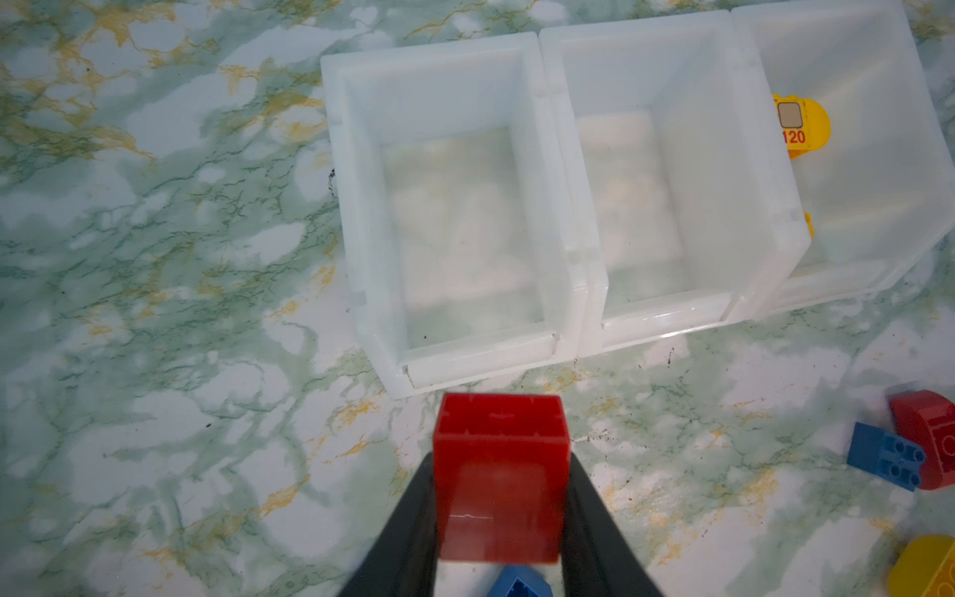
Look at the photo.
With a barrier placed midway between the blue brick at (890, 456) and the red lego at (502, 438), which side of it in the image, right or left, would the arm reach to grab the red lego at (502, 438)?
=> left
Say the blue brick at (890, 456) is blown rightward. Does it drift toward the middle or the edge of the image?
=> the edge
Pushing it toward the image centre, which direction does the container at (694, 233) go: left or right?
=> left
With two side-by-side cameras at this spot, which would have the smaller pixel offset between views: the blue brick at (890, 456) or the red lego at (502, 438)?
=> the blue brick
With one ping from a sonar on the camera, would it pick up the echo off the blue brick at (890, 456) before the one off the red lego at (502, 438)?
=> no
